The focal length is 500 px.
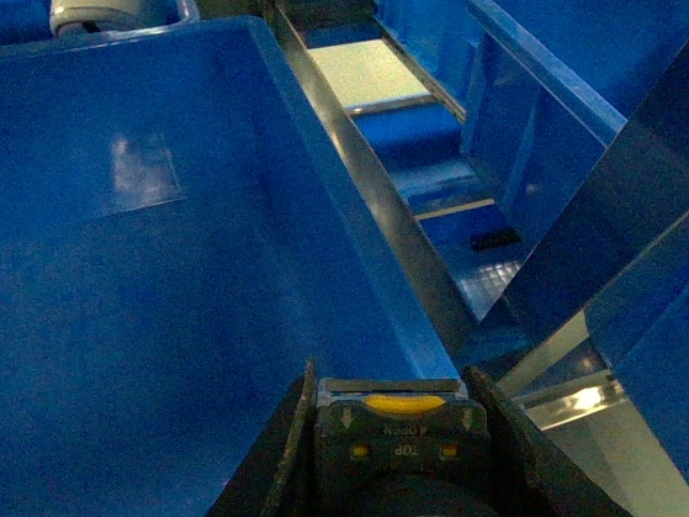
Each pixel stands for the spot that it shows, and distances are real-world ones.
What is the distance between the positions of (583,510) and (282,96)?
1.103 feet

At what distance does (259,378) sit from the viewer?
39.1 cm

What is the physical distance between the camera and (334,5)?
0.885 meters

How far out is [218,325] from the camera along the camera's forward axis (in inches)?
16.70

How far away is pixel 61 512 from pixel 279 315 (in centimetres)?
21.1

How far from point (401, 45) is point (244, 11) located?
264mm

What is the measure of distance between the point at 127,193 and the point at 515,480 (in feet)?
1.647

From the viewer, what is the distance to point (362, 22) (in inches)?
35.70

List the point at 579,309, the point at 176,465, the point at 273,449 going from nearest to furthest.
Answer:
the point at 273,449, the point at 579,309, the point at 176,465

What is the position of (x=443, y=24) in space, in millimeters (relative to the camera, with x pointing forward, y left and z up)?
(672, -131, 313)

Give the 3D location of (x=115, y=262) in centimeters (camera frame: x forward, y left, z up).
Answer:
(47.0, 21.9, -0.4)

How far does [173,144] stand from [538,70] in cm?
33.0

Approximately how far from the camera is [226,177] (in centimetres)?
52.2

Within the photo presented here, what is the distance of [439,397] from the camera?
84 mm

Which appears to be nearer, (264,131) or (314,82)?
(264,131)

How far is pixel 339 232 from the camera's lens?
280mm

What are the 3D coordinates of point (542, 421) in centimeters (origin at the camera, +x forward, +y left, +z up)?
(39.8, -16.3, -13.4)

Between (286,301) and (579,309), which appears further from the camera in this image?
(286,301)

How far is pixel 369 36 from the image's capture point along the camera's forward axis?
0.907 metres

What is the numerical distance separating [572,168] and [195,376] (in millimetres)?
345

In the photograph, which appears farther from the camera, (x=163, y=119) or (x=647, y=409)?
(x=163, y=119)

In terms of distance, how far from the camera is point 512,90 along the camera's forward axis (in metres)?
0.457

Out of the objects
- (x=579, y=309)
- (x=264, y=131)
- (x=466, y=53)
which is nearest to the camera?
(x=579, y=309)
